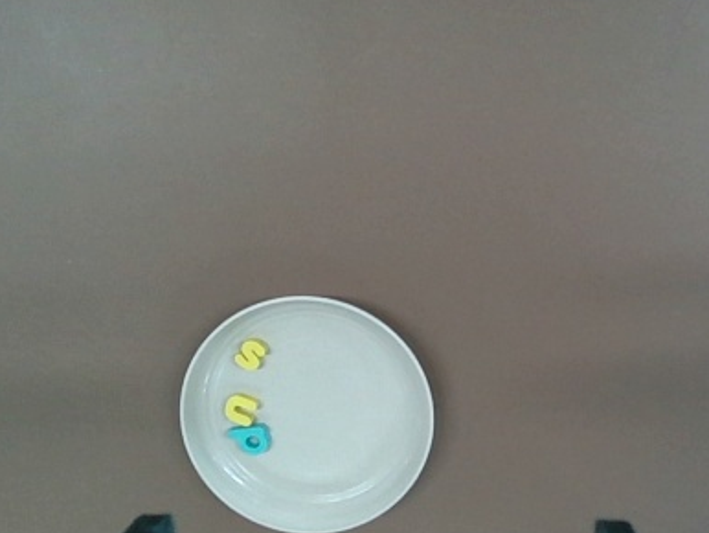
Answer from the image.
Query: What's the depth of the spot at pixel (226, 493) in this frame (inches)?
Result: 23.1
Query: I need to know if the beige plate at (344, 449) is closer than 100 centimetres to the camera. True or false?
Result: True.
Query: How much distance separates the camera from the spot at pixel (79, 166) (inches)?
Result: 22.4
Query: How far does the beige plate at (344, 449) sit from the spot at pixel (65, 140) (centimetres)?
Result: 32.3
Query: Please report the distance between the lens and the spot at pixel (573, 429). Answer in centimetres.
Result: 56.3
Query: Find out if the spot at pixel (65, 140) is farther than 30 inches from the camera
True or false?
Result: False.
